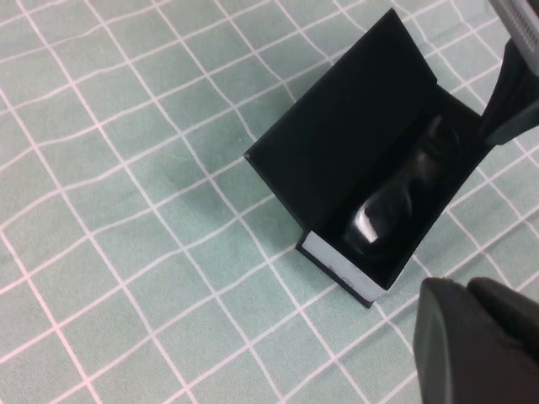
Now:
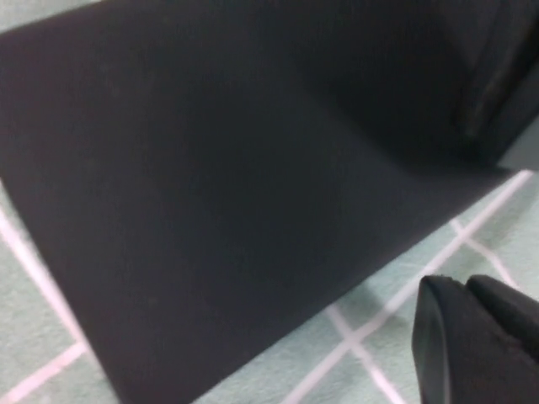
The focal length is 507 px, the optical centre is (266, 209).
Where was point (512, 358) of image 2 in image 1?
on the gripper
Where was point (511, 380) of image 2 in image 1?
on the gripper
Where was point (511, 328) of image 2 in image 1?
on the gripper
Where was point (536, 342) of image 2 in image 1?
on the gripper
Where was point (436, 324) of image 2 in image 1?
on the gripper
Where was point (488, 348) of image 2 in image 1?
on the gripper
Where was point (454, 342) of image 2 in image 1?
on the gripper
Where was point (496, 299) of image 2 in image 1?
on the gripper
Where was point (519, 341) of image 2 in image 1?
on the gripper
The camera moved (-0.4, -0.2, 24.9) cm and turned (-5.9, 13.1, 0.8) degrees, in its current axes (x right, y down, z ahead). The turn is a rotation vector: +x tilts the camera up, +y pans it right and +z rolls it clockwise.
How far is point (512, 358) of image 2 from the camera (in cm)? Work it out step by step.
Same point in image 1: it moves with the camera, so can't triangulate
Estimated depth: about 7.5 cm
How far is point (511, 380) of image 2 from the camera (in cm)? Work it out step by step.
Same point in image 1: it moves with the camera, so can't triangulate
Estimated depth: about 6.8 cm
